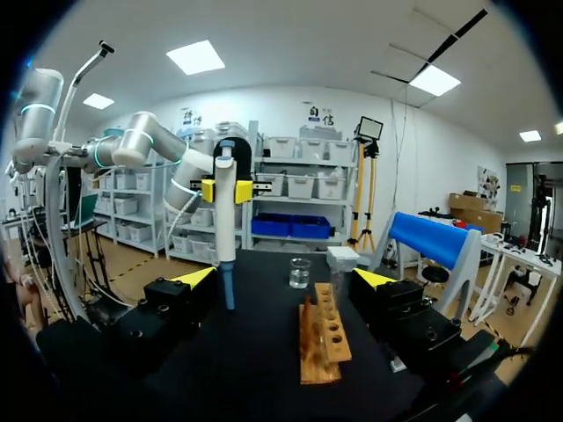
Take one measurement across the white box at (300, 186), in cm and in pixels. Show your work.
Real span ~ 25.3 cm
Opposite edges: (288, 186), (313, 187)
Span in pixels = sqrt((313 - 288)**2 + (187 - 186)**2) = 25 px
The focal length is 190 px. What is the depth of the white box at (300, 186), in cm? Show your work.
Distance = focal length * real span / span in pixels = 190 * 25.3 / 25 = 192.3 cm
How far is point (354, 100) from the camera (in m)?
2.343
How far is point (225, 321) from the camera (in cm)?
35.8
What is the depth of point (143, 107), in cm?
250.5
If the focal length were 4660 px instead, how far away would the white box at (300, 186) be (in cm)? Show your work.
Distance = focal length * real span / span in pixels = 4660 * 25.3 / 25 = 4715.9 cm
